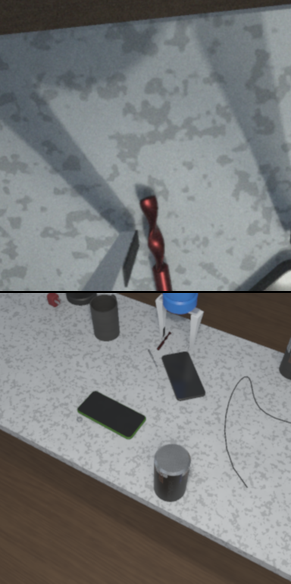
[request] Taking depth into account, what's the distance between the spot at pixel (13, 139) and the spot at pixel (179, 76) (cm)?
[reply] ~8.3 cm
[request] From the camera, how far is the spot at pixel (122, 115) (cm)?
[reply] ~13.3 cm
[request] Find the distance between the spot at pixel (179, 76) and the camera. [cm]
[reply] ~12.5 cm
